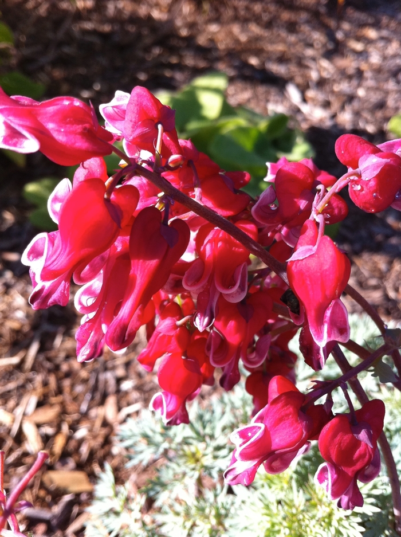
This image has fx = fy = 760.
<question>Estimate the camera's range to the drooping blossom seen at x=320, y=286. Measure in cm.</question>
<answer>14 cm</answer>
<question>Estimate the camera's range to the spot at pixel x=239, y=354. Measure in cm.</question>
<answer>16 cm</answer>
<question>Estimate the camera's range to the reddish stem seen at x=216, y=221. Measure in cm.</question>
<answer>14 cm</answer>
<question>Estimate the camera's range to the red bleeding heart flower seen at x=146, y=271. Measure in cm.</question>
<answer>14 cm</answer>
